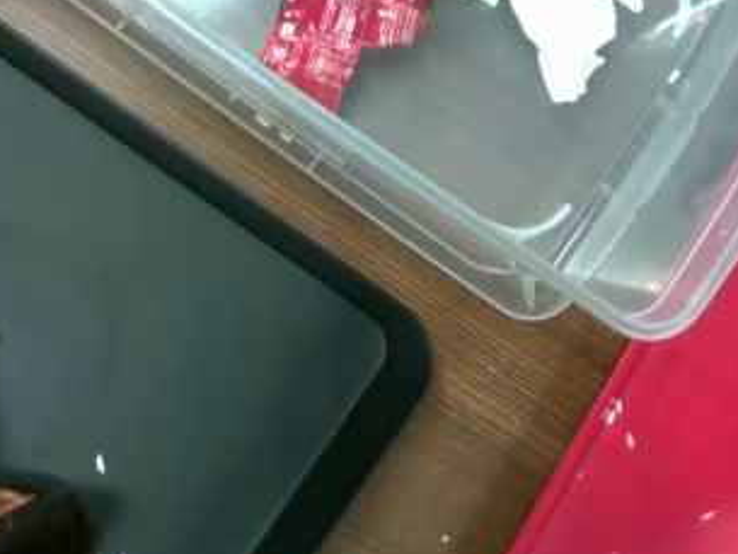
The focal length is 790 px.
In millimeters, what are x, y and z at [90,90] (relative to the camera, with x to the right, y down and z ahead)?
(-98, -67, 295)

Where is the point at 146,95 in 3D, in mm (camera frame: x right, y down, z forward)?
(-81, -68, 304)

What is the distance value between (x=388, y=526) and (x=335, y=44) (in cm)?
19.0

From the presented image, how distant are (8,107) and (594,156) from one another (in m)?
0.22

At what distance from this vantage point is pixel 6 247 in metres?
0.30

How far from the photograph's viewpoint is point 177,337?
0.31 metres

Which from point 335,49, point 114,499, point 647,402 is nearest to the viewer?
point 335,49

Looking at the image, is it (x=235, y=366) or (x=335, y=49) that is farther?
(x=235, y=366)

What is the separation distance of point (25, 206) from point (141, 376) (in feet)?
0.24

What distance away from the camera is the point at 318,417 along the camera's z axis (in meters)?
0.32

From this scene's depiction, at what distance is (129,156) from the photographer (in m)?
0.30

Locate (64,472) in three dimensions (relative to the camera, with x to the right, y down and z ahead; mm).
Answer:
(-109, 71, 306)

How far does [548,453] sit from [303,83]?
0.18 m

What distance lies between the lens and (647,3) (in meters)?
0.32

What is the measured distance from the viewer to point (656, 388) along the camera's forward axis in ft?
1.10

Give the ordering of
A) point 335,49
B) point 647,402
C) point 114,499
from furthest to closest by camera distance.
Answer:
point 647,402 > point 114,499 > point 335,49

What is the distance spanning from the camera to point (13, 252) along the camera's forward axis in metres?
0.30

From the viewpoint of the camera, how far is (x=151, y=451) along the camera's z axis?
1.016 feet

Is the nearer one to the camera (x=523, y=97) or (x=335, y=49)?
(x=335, y=49)

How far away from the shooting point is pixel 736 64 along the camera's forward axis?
0.995ft

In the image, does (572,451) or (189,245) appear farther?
(572,451)

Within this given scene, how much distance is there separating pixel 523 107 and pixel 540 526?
0.18 meters

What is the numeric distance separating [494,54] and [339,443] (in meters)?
0.17
